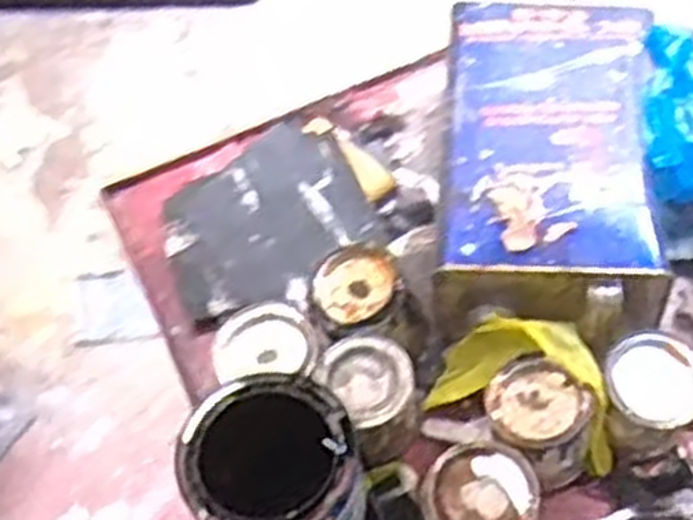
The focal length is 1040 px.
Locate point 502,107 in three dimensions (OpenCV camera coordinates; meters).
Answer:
(0.114, -0.110, 0.750)

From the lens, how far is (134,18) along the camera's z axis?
1.815 metres

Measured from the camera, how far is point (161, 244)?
844 mm

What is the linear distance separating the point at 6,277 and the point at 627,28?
1130 mm

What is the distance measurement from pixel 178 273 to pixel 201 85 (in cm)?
94.5

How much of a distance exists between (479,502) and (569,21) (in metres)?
0.367

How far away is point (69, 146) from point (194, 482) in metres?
1.172

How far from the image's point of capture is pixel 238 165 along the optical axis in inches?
33.21

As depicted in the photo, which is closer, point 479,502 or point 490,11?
point 479,502

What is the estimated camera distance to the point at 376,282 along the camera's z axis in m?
0.757

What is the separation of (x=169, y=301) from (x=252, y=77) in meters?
0.930

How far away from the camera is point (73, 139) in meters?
1.708

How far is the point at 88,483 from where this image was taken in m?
1.511

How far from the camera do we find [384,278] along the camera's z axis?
0.752 m

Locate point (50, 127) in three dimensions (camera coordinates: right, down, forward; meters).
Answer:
(-0.445, -0.205, 1.718)

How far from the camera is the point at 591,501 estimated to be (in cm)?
72.7

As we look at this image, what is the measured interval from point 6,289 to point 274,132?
89.6cm

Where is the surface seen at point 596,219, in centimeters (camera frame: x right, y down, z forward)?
(17.2, -2.8, 70.1)

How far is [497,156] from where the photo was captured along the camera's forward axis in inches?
28.81
